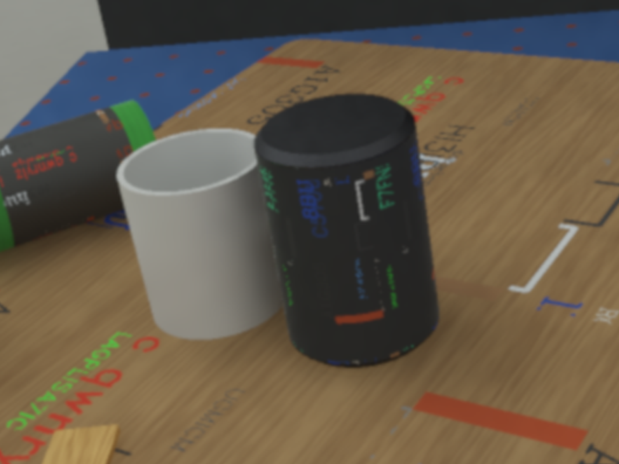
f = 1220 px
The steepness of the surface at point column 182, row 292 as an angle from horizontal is 89 degrees.
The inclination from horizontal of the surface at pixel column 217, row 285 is 89 degrees.
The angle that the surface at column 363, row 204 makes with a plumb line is 0 degrees.
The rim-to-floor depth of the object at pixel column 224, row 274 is 7.4 centimetres.
